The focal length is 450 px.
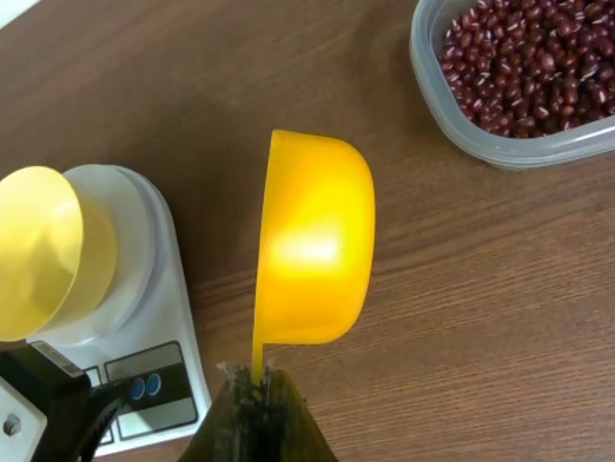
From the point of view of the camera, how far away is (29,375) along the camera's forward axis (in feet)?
0.62

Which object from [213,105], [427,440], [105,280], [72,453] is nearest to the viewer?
[72,453]

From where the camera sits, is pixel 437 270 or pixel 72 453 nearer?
pixel 72 453

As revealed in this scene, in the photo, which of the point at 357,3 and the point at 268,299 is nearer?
the point at 268,299

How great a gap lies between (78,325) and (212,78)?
8.78 inches

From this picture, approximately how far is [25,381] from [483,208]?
0.849 ft

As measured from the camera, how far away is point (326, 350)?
0.948ft

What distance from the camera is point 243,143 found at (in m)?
0.34

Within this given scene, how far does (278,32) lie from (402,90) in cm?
11.8

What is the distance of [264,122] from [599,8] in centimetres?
21.0

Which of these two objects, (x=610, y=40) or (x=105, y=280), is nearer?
(x=610, y=40)

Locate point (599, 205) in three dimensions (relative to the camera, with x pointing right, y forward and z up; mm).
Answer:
(158, 258, 14)

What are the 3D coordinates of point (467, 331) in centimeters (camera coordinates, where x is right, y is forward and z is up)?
(9.1, 26.6, -5.7)

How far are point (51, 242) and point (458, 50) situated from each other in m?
0.31

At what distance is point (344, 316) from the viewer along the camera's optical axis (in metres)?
0.10

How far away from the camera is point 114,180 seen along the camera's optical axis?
0.33 metres

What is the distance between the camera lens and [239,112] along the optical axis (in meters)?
0.35

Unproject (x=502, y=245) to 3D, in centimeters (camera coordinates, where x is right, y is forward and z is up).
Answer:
(11.1, 26.9, -0.8)

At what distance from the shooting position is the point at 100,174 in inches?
13.19

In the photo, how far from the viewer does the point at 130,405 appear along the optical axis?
1.008ft

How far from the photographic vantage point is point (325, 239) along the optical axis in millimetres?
94

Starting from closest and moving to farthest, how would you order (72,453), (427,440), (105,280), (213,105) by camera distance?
(72,453) → (427,440) → (105,280) → (213,105)
